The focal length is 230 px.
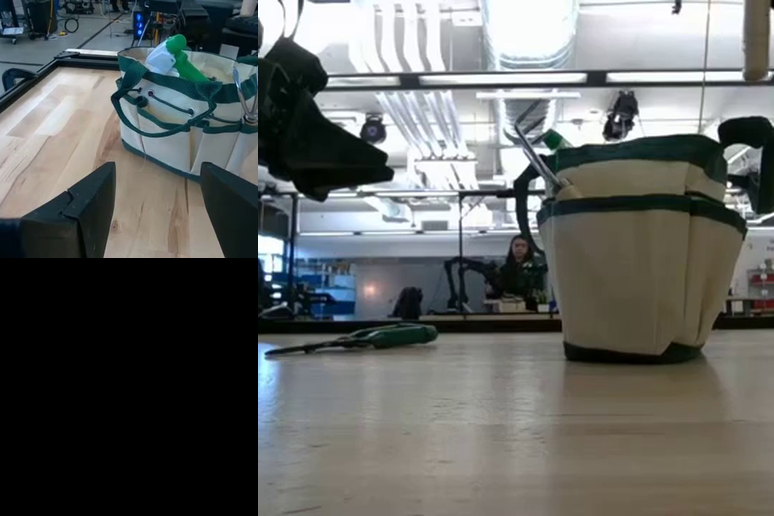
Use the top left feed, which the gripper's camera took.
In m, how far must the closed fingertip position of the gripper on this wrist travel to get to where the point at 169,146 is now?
0.193

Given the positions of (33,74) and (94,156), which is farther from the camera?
(33,74)

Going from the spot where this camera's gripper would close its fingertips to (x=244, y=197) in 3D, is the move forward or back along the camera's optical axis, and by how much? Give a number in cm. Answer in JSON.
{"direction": "back", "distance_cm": 4.0}

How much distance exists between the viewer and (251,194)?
7.1cm

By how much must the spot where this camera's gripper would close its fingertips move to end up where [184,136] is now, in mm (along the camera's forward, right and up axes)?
(163, 51, 11)

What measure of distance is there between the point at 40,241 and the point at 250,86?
23.3cm

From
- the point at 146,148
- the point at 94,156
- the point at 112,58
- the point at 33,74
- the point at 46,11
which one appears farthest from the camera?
the point at 46,11

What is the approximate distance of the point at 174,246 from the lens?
246mm

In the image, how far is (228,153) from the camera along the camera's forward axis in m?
0.266

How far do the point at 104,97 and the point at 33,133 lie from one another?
0.179m

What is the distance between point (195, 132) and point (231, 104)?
53 mm

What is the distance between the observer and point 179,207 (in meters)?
0.288

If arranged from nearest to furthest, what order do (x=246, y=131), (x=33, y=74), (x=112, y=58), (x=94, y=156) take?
(x=246, y=131) < (x=94, y=156) < (x=33, y=74) < (x=112, y=58)

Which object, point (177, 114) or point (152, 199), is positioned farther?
point (152, 199)

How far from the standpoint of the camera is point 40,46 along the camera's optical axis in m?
3.733

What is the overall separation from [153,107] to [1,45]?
4241 mm

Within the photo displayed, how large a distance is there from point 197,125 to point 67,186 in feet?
0.621

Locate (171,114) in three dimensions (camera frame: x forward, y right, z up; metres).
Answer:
(0.265, 0.049, 0.017)

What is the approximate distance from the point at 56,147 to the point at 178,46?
252mm

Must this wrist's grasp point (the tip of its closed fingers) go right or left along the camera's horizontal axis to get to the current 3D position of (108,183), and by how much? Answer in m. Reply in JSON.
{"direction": "left", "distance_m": 0.022}

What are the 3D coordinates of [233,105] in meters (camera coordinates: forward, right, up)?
(0.227, 0.105, 0.024)

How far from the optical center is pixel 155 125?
0.288m

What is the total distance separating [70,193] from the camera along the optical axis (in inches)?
2.90

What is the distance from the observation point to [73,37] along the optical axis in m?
4.074

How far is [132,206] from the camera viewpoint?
0.289 meters

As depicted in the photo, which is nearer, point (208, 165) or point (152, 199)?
point (208, 165)

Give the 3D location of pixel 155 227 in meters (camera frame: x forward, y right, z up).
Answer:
(0.265, 0.030, -0.114)
